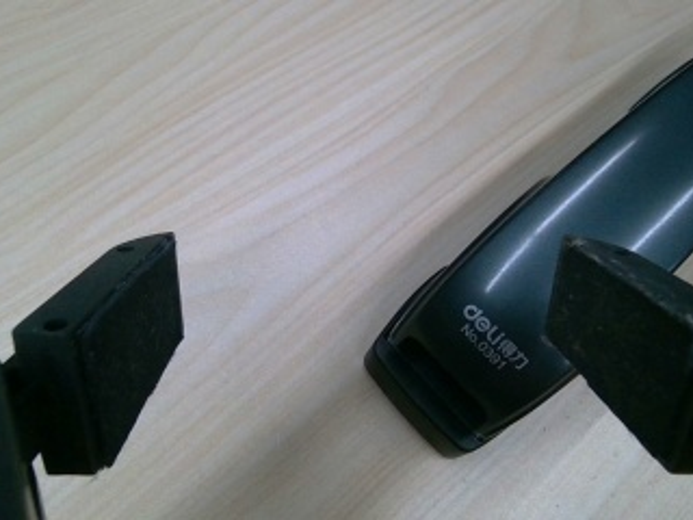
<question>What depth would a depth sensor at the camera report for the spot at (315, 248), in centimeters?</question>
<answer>It's roughly 18.4 cm from the lens.</answer>
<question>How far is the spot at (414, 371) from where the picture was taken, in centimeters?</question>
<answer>Close to 15.1 cm.</answer>
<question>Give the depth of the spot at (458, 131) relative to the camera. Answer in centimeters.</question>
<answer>The camera is 21.5 cm from the spot at (458, 131).</answer>
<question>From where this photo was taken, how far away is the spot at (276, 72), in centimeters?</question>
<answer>About 22.2 cm.</answer>
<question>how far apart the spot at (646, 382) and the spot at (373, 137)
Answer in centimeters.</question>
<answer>Close to 15.6 cm.</answer>
